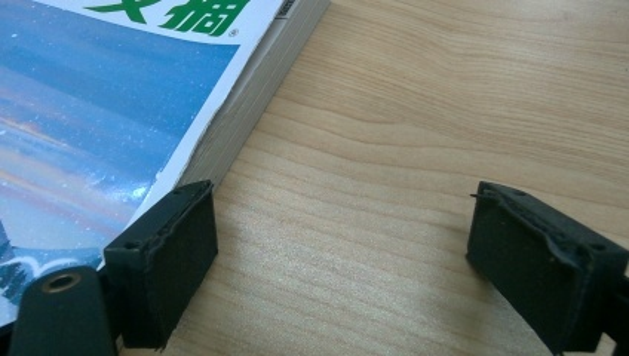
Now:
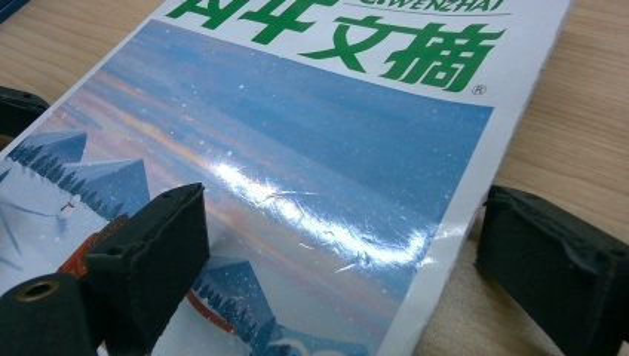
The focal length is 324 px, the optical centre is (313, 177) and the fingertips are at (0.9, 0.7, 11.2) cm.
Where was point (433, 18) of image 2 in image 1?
out of view
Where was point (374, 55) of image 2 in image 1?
[157, 9]
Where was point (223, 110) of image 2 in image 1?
out of view
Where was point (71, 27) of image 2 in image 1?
out of view
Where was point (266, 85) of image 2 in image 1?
[43, 34]
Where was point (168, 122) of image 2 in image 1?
out of view
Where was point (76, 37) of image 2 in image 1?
out of view
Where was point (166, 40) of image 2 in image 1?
out of view
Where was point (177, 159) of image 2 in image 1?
out of view
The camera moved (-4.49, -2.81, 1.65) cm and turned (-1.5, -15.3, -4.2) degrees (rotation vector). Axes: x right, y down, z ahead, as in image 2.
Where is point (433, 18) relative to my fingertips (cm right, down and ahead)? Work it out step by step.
Same point in image 1: out of view, so can't triangulate
Depth: about 12.2 cm
Right of the camera = (x - centre x) * depth / focal length = (433 - 313) * 12.2 / 324 = 4.5 cm
Down from the camera = (y - centre y) * depth / focal length = (18 - 177) * 12.2 / 324 = -6.0 cm
Offset = (right, down, depth) - fingertips = (4.5, -6.0, 12.2) - (0.9, 0.7, 11.2) = (3.6, -6.7, 1.0) cm
Is that point where the fingertips would close? no
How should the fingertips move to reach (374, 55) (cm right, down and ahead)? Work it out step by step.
Same point in image 1: (157, 9)
Lens distortion: small
With the camera's turn undone = (157, 9) rotated by (1.5, 15.3, 4.2) degrees = (264, 5)
Disparity in x = 264 - 374 = -110 px
Pixels from centre = 264 - 313 = -49 px
Depth = (focal length * move right - pixels from centre * move ahead) / disparity = (324 * (-4.49) - (-49) * 1.65) / (-110) = (-1454.76 - (-80.85)) / (-110) = -1373.91 / (-110) = 12.5 cm
Right of the camera = (x - centre x) * depth / focal length = (374 - 313) * 12.5 / 324 = 2.4 cm
Down from the camera = (y - centre y) * depth / focal length = (55 - 177) * 12.5 / 324 = -4.7 cm
Offset = (right, down, depth) - fingertips = (2.4, -4.7, 12.5) - (0.9, 0.7, 11.2) = (1.5, -5.4, 1.3) cm
Is that point where the fingertips would close? no
